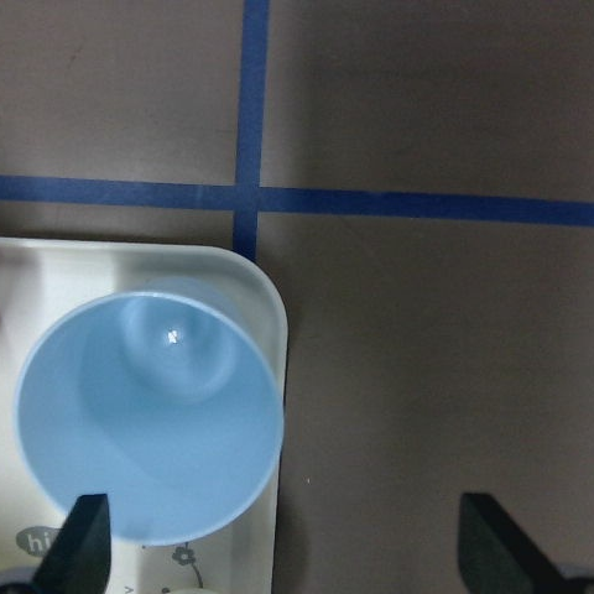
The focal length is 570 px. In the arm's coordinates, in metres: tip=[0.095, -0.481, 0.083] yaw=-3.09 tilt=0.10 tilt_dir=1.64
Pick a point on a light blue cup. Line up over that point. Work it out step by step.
Light blue cup: pixel (150, 399)
Where the gripper would land: (275, 398)
Error right in the image ≈ -0.050 m
Error up in the image ≈ 0.005 m
Image right, in the arm's axes = (cos(yaw), sin(yaw)) = (cos(-3.09), sin(-3.09)) = (-0.999, -0.052)
Image up, in the arm's axes = (-sin(yaw), cos(yaw)) = (0.052, -0.999)
Move = error right × image right + error up × image up = -0.050 × (-0.999, -0.052) + 0.005 × (0.052, -0.999) = (0.050, -0.002) m
Goal = tip + move = (0.095, -0.481) + (0.050, -0.002) = (0.145, -0.483) m
Length of the move = √(0.050² + (-0.002)²) = 0.050 m
Lined up already (within 0.02 m)? 0.050 ≥ 0.02, so no
